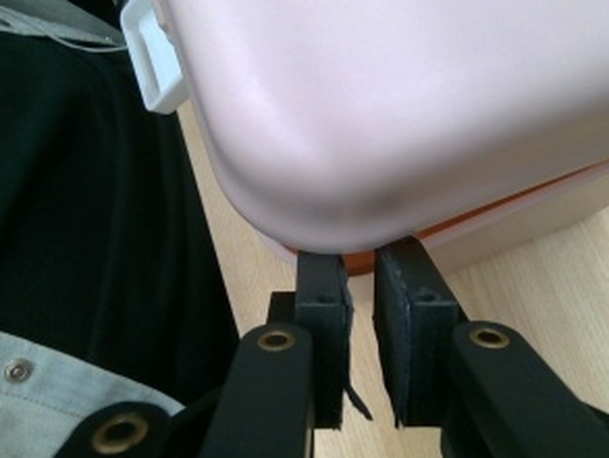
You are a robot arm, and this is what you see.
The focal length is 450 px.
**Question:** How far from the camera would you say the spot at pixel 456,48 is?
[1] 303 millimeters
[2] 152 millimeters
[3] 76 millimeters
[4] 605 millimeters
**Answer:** [3]

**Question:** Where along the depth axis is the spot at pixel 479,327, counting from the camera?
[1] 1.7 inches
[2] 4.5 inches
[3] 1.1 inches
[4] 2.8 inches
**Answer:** [4]

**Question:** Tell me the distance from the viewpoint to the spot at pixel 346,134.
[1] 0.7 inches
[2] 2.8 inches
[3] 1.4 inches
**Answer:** [2]

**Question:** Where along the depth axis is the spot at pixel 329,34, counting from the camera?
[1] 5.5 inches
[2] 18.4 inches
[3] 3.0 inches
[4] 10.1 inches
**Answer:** [3]

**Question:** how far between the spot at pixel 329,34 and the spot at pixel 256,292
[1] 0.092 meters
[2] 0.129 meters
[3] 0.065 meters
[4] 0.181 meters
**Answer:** [4]

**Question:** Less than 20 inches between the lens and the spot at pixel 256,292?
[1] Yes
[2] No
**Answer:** [1]

